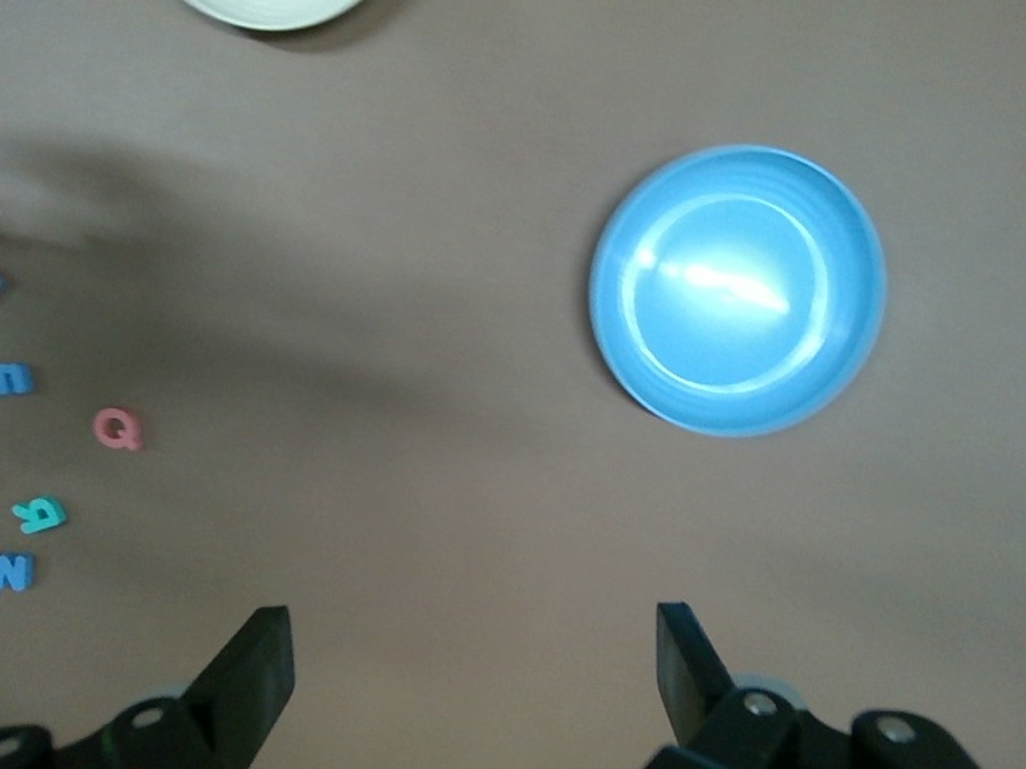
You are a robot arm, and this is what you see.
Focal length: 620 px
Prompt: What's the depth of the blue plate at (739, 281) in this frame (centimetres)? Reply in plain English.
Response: The blue plate at (739, 281) sits 44.2 centimetres from the camera.

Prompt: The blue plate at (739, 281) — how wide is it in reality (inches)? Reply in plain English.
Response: Edge to edge, the blue plate at (739, 281) spans 7.9 inches.

